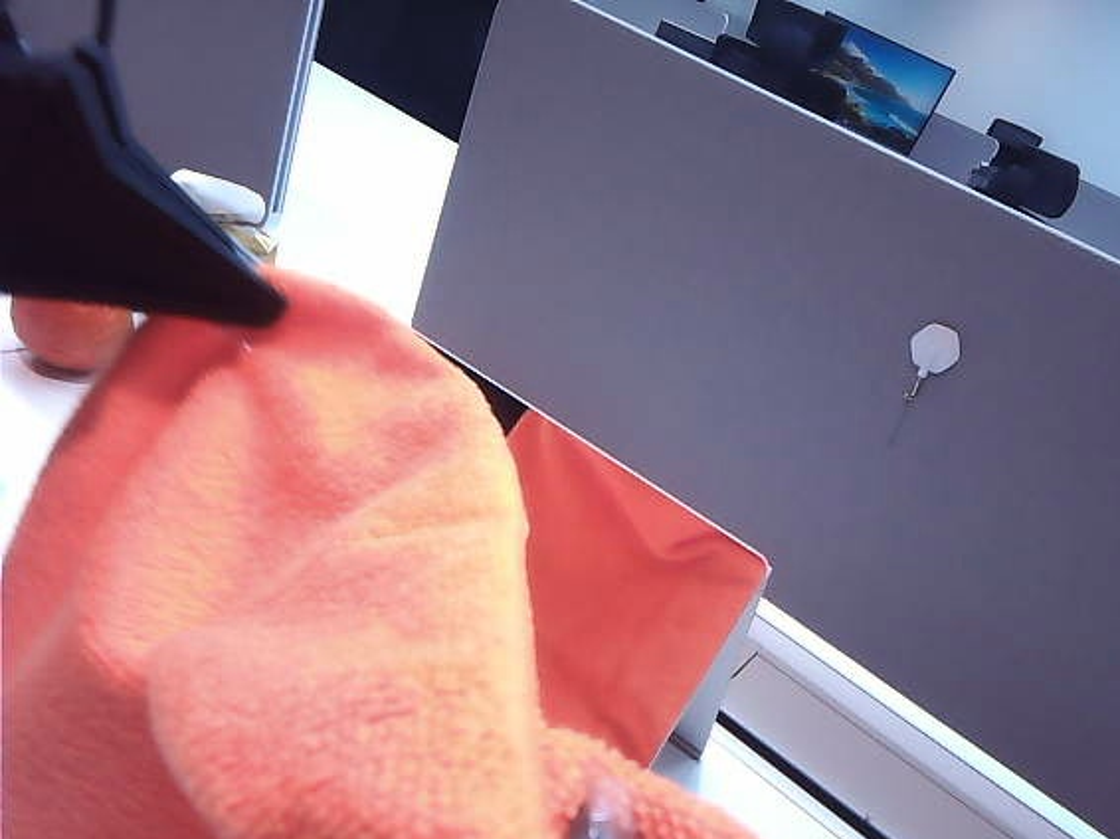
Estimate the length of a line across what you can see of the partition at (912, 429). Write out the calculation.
Actual span ≈ 31.6 cm
Edge pixels: (785, 610), (1052, 232)
Span in the image = √((1052 − 785)² + (610 − 232)²) = 463 px
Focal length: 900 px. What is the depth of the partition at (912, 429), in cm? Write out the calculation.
Depth = focal length × actual span ÷ span in the image = 900 × 31.6 ÷ 463 = 61.4 cm
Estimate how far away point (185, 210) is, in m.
0.24
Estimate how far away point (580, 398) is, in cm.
73.3
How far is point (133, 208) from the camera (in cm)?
22.7
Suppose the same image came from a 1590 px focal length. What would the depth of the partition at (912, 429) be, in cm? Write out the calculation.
Depth = focal length × actual span ÷ span in the image = 1590 × 31.6 ÷ 463 = 108.5 cm
